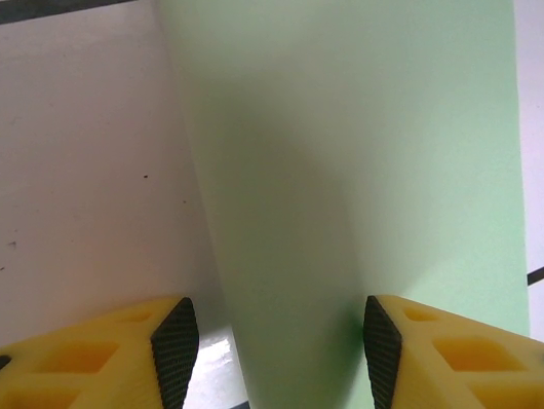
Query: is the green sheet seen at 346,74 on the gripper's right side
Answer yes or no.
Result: Yes
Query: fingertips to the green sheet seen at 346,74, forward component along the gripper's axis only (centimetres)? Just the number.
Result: 2.6
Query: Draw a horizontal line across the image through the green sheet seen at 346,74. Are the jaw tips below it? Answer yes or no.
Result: Yes
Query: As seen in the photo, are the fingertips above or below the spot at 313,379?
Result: Above
